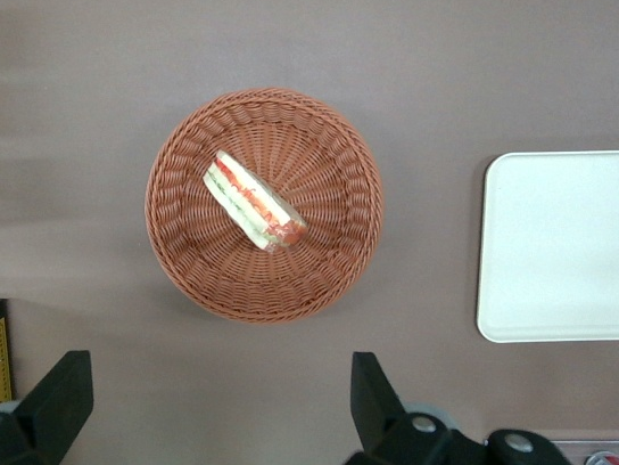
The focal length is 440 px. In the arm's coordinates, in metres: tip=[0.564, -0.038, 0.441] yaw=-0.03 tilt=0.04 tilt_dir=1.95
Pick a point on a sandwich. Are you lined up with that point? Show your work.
Sandwich: pixel (253, 203)
Spot straight below the gripper: (249, 226)
Gap right in the image ≈ 0.004 m
Gap up in the image ≈ 0.024 m
Image right, in the arm's axes = (cos(yaw), sin(yaw)) = (cos(-0.03), sin(-0.03)) = (1.000, -0.030)
Image up, in the arm's axes = (-sin(yaw), cos(yaw)) = (0.030, 1.000)
Move = gap right · image right + gap up · image up = 0.004 · (1.000, -0.030) + 0.024 · (0.030, 1.000) = (0.005, 0.024) m
Target = tip + move = (0.564, -0.038) + (0.005, 0.024) = (0.569, -0.014) m
Distance to move = √(0.005² + 0.024²) = 0.025 m
Lined up (within 0.02 m)? 0.025 ≥ 0.02, so no
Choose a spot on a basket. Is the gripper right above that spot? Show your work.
Basket: pixel (187, 268)
Spot straight below the gripper: (249, 226)
Gap right in the image ≈ -0.085 m
Gap up in the image ≈ -0.067 m
Image right, in the arm's axes = (cos(yaw), sin(yaw)) = (cos(-0.03), sin(-0.03)) = (1.000, -0.030)
Image up, in the arm's axes = (-sin(yaw), cos(yaw)) = (0.030, 1.000)
Move = gap right · image right + gap up · image up = -0.085 · (1.000, -0.030) + (-0.067) · (0.030, 1.000) = (-0.087, -0.064) m
Target = tip + move = (0.564, -0.038) + (-0.087, -0.064) = (0.477, -0.102) m
Distance to move = √((-0.087)² + (-0.064)²) = 0.108 m
Lined up (within 0.02 m)? 0.108 ≥ 0.02, so no
